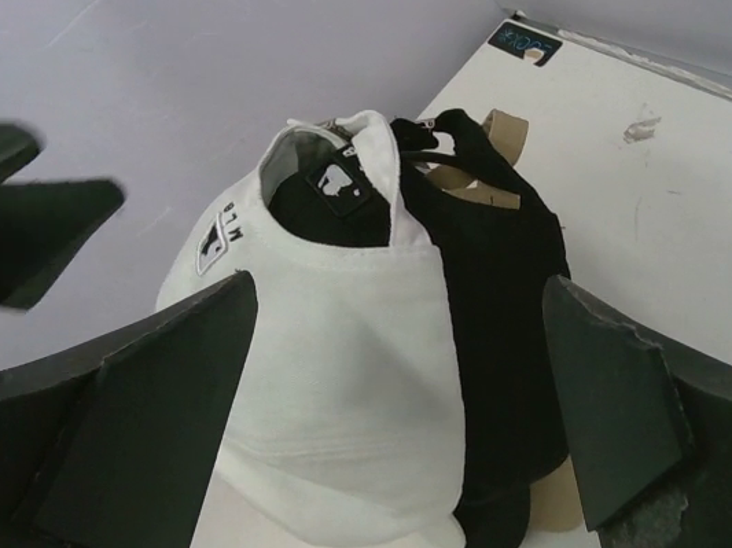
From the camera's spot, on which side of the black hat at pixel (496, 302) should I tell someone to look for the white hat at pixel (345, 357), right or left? left
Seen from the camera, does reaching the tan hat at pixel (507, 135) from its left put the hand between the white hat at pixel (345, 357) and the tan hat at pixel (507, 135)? yes
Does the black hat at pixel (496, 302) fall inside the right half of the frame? yes
